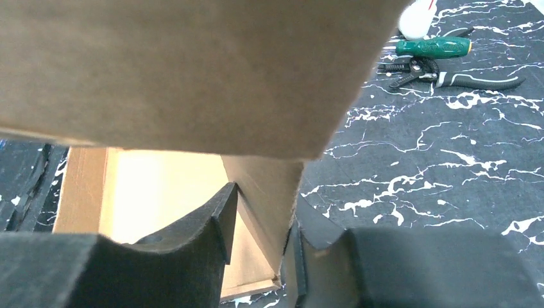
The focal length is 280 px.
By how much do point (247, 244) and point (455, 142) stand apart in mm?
260

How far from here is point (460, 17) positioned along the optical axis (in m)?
0.432

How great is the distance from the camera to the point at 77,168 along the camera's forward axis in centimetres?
30.5

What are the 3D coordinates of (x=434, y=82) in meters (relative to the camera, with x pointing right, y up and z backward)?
(0.215, 0.098, -0.365)

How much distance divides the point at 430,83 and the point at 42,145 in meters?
0.534

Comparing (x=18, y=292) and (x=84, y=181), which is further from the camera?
(x=84, y=181)

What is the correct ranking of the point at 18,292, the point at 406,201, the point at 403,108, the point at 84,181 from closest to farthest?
the point at 18,292
the point at 406,201
the point at 84,181
the point at 403,108

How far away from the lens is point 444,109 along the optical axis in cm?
34.1

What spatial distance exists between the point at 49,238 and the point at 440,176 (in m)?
0.334

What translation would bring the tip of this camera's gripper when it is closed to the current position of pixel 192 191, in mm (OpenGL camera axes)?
(-82, -21, -164)

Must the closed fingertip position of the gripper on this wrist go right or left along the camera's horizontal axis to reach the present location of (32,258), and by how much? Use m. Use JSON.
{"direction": "left", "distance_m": 0.019}

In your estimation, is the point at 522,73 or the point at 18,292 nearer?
the point at 18,292

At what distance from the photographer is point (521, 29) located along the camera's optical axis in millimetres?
403

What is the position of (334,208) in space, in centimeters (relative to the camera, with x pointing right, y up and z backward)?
(6.4, -5.3, -28.9)

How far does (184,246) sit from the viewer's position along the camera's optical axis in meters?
0.066

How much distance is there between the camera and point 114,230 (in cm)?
29.8

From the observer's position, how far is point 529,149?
0.302 metres

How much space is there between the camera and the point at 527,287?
30 mm

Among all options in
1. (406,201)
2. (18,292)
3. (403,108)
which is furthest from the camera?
(403,108)

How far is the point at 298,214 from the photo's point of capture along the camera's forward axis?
9.8cm

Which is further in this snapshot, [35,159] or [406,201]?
[35,159]

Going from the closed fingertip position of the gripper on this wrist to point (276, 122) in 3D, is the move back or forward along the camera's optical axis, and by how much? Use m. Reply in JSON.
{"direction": "back", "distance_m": 0.092}

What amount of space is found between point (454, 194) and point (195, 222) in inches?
11.34

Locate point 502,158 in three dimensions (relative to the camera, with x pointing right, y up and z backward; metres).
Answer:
(0.251, -0.001, -0.300)

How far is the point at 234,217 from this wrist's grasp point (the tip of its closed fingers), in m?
0.021

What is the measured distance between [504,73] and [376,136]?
0.668ft

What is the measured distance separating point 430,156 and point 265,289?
0.227 meters
